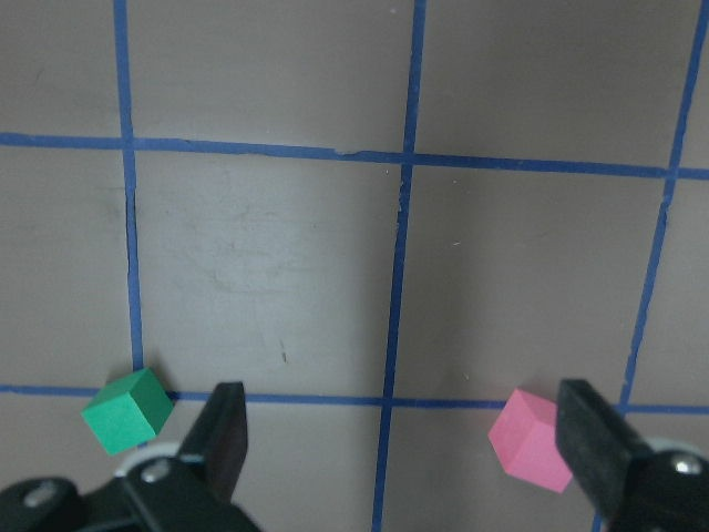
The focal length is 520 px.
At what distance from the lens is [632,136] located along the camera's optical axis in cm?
45.4

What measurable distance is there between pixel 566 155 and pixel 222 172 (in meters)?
0.30

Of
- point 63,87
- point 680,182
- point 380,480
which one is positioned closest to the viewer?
point 63,87

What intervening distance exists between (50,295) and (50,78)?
186 millimetres

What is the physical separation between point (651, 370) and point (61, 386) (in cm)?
57.2

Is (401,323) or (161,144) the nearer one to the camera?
(161,144)

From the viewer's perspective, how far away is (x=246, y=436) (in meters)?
0.14

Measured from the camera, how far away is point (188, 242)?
45.8cm

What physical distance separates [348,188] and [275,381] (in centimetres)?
19.6

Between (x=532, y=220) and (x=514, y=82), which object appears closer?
(x=514, y=82)

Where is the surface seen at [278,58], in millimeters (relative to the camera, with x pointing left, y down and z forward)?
(69, -169, 423)

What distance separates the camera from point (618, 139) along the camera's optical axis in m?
0.45

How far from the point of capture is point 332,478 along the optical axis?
52.6cm

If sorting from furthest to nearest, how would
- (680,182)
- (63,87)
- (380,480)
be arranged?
(380,480) → (680,182) → (63,87)

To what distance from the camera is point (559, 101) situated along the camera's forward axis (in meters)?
0.44

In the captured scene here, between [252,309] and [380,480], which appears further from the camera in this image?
[380,480]

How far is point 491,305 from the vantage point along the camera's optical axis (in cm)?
48.7

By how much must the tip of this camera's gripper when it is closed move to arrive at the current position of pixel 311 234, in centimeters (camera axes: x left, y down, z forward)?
(5.7, -6.5, 30.2)

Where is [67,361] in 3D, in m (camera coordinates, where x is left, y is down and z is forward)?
(0.275, 0.090, 0.479)

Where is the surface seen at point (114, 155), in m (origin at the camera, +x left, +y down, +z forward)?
(0.210, -0.092, 0.436)

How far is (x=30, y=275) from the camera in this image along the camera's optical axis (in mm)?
457

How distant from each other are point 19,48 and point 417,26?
320 millimetres

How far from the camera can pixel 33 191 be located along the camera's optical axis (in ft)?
1.44

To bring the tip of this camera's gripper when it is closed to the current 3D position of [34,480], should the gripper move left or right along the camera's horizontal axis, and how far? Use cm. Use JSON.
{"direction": "left", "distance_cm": 7.3}

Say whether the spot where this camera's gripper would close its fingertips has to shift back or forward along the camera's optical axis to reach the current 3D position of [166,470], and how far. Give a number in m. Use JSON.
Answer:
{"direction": "back", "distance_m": 0.059}

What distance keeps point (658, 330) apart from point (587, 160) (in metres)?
0.19

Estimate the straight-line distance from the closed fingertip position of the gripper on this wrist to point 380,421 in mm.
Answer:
372
